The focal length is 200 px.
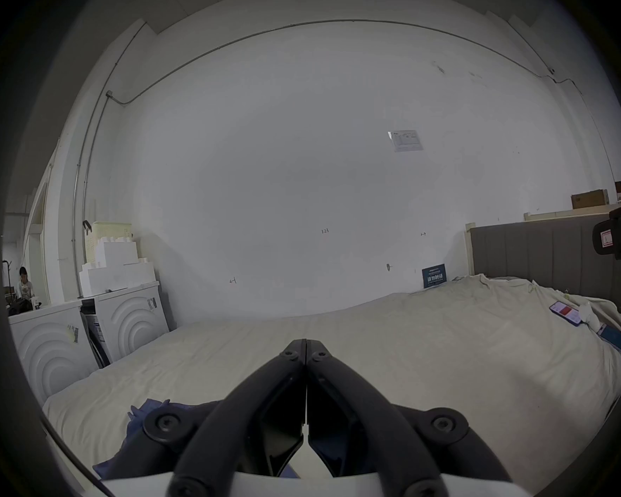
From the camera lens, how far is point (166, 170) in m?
1.279

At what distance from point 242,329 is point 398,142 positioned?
4.923 feet

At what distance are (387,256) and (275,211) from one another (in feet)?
2.398

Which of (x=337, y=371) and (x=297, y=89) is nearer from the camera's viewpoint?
(x=337, y=371)

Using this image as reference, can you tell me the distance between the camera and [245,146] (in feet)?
3.985

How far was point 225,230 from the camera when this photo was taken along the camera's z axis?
1230mm

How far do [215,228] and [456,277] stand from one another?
160.7cm

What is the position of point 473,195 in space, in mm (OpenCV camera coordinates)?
(1164, -387, 1083)

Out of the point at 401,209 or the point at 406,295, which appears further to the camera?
the point at 401,209

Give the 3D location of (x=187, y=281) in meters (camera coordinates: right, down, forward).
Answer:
(-0.899, 0.232, 1.261)

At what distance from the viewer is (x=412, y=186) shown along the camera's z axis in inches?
44.36

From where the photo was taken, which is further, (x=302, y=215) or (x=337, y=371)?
(x=302, y=215)

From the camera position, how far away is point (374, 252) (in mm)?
1150

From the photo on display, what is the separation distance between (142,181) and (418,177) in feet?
7.250

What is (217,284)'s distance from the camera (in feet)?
4.057

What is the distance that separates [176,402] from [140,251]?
149.0 centimetres

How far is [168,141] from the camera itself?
1.281 m

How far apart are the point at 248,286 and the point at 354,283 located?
0.660 metres

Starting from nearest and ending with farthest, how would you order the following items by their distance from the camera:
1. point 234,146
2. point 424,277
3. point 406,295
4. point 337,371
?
point 337,371 → point 406,295 → point 424,277 → point 234,146

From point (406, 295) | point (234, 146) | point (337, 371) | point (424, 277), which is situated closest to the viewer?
point (337, 371)

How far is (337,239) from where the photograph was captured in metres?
1.168

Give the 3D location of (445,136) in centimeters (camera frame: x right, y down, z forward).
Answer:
(99.0, -83.0, 109.4)

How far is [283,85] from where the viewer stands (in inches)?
46.77
